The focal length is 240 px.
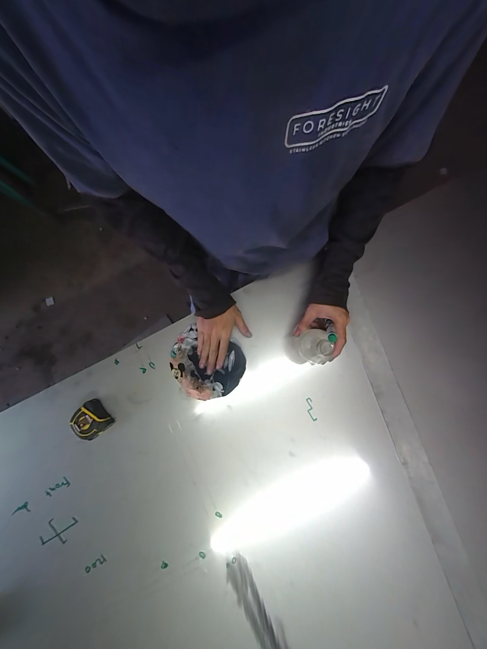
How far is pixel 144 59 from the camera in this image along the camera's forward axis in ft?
0.556

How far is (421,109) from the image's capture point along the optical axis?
0.835 feet

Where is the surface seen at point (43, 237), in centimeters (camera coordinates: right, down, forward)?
(-128.9, -56.2, 155.7)

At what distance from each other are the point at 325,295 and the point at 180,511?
54.8 centimetres

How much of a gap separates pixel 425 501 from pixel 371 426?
16.6cm

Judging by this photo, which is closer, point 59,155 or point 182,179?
point 182,179

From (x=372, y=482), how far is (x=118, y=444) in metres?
0.547

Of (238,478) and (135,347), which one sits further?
(135,347)

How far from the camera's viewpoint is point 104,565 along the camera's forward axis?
1.635 ft

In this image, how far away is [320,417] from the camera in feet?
1.750

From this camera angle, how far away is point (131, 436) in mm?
535

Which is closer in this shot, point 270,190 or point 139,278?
point 270,190

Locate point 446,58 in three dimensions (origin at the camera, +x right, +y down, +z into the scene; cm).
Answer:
(17.4, -22.9, 20.7)

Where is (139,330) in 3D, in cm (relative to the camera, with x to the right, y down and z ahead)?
(-59.8, 3.4, 138.7)

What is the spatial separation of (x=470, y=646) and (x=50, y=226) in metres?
2.366

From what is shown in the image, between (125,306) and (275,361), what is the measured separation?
1.149 m

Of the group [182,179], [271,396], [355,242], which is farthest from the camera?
[271,396]

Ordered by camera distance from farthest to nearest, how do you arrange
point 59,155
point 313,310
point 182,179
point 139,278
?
point 139,278 → point 313,310 → point 59,155 → point 182,179

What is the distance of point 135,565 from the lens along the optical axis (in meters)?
0.500

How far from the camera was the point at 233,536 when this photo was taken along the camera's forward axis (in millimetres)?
502

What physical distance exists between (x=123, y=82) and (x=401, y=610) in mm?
871

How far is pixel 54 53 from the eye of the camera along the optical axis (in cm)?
17.8

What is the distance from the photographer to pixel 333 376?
1.807ft
